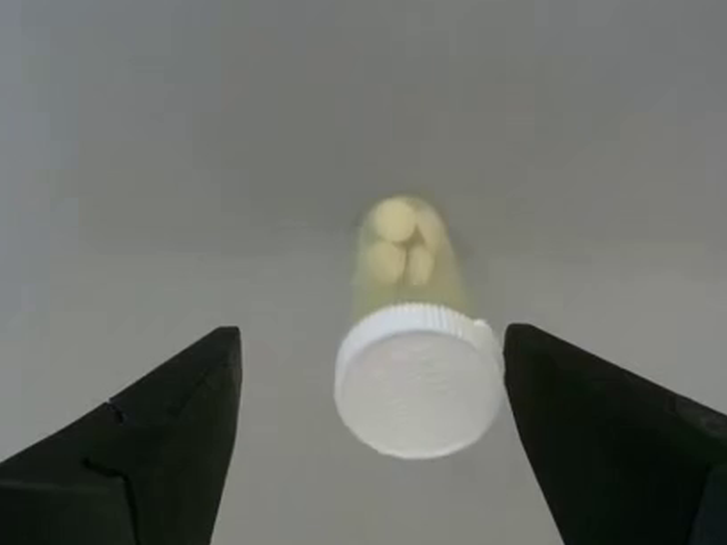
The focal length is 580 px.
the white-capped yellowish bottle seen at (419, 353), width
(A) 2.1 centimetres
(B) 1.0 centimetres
A
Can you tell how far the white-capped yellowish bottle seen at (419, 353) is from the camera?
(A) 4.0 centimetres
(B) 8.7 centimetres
B
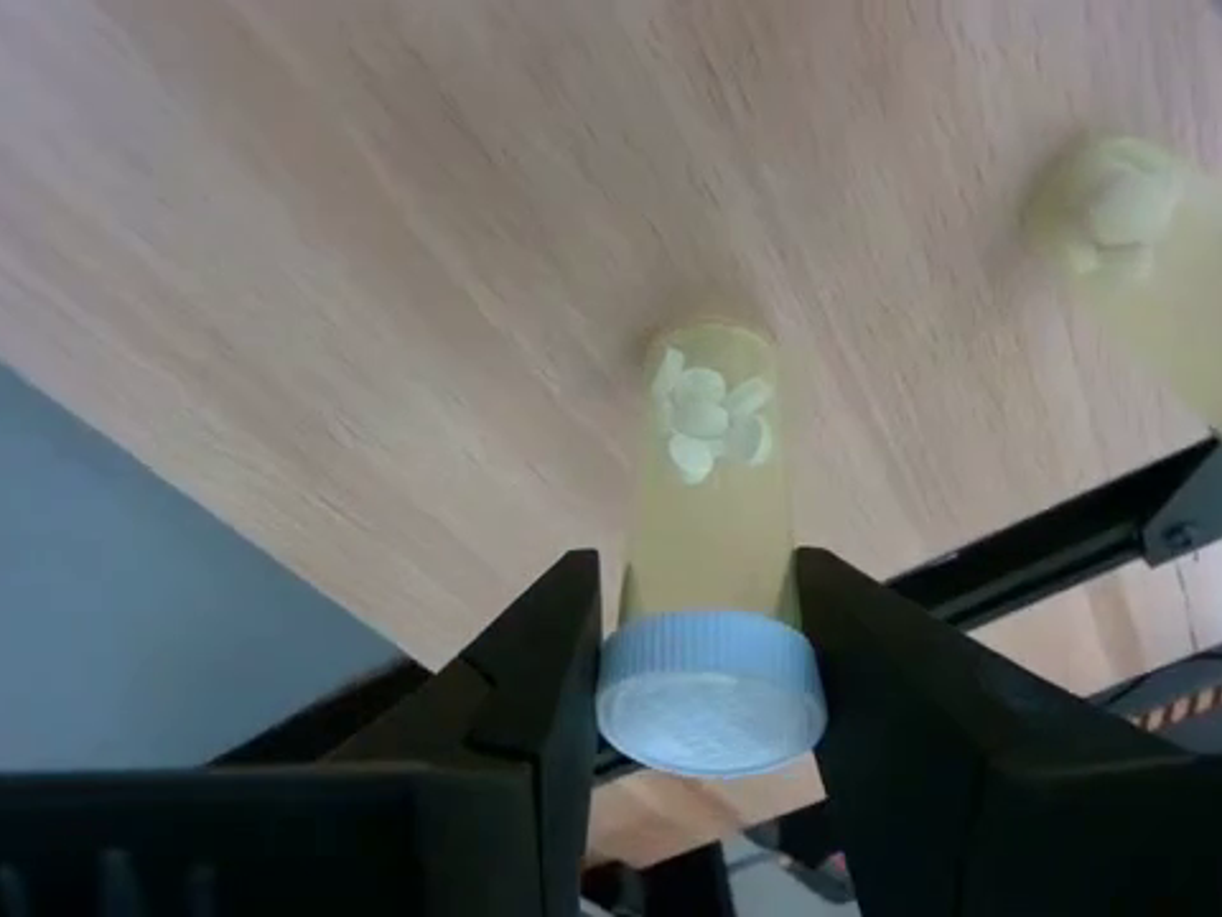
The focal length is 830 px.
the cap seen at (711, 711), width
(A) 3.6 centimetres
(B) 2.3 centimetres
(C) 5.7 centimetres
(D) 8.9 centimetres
B
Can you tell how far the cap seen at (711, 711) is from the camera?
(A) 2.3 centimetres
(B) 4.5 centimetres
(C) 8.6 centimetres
C
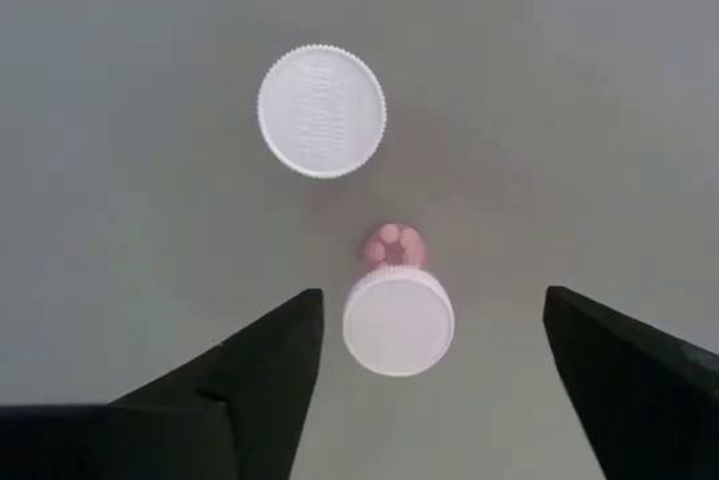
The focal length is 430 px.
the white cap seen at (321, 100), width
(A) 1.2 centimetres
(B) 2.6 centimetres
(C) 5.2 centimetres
B
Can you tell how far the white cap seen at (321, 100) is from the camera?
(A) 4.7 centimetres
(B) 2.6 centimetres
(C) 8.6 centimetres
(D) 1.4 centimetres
C
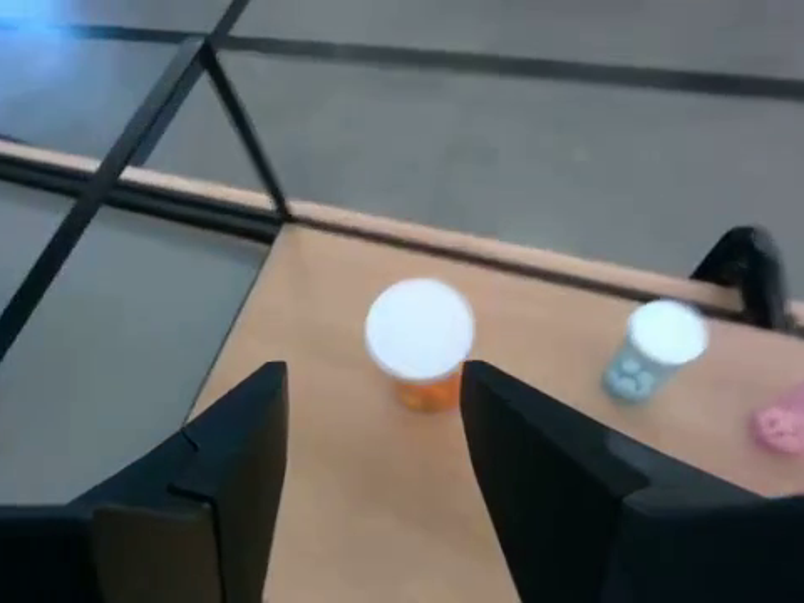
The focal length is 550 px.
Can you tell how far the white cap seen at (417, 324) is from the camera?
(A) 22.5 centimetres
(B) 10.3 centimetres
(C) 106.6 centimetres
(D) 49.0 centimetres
A
